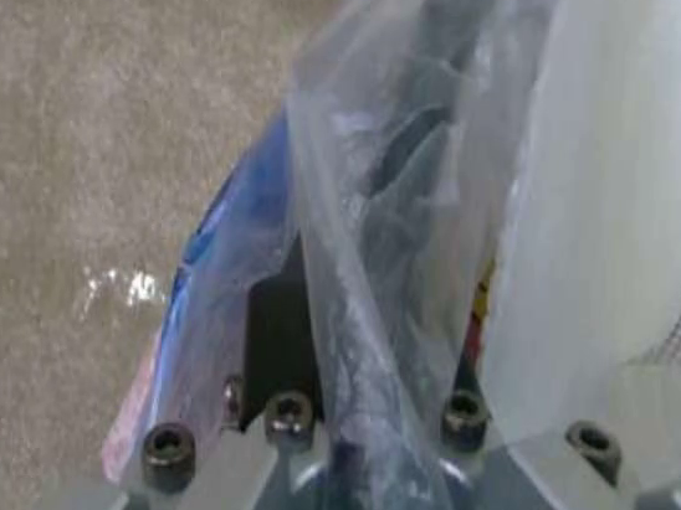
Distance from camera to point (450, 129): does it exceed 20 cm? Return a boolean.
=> false
